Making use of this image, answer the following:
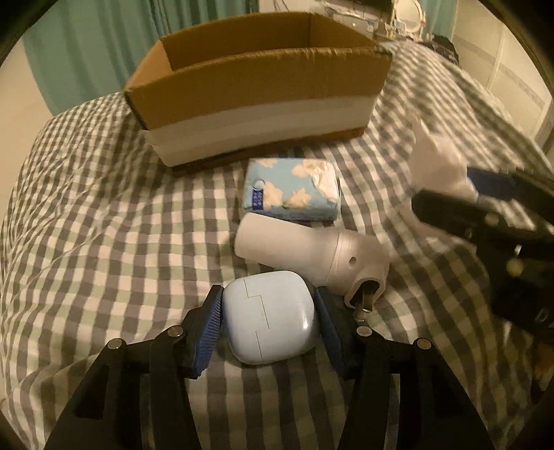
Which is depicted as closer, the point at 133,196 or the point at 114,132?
the point at 133,196

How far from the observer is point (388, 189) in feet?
0.551

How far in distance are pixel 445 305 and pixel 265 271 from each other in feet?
0.401

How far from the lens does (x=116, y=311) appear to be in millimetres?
99

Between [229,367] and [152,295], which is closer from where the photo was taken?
[229,367]

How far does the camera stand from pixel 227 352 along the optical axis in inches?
4.00

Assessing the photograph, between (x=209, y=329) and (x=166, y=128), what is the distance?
0.140 meters

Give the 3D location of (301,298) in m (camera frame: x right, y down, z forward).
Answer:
(0.016, 0.030, 0.099)

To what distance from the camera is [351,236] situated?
115 millimetres

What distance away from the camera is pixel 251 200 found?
151mm

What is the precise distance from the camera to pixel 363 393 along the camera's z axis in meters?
0.045

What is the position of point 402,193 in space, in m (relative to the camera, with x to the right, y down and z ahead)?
(0.123, -0.040, 0.165)

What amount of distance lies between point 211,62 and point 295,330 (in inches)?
6.24

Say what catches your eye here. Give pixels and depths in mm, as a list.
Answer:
- open brown cardboard box (256, 93): 125 mm
- rounded pale-blue plastic case (270, 317): 93 mm
- grey-and-white checked bedspread (104, 208): 156 mm
- blue cloud-printed tissue pack (293, 189): 147 mm

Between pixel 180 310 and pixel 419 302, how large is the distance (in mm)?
149

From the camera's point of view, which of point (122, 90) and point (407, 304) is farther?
point (122, 90)

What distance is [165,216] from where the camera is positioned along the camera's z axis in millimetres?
156

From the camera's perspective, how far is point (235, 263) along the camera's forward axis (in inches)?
5.63
